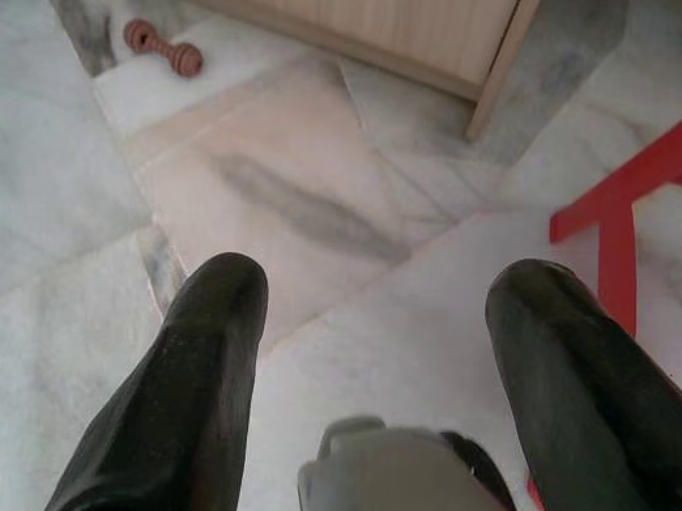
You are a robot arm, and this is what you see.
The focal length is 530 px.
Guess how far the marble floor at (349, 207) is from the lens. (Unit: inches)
The depth is 24 in.

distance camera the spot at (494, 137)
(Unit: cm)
The camera is 66 cm from the spot at (494, 137).

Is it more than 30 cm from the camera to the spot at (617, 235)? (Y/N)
Y

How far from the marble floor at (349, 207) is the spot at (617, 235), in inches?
roughly 11 in

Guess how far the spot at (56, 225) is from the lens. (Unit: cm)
The camera is 60 cm from the spot at (56, 225).

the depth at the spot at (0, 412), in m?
About 0.51 m.

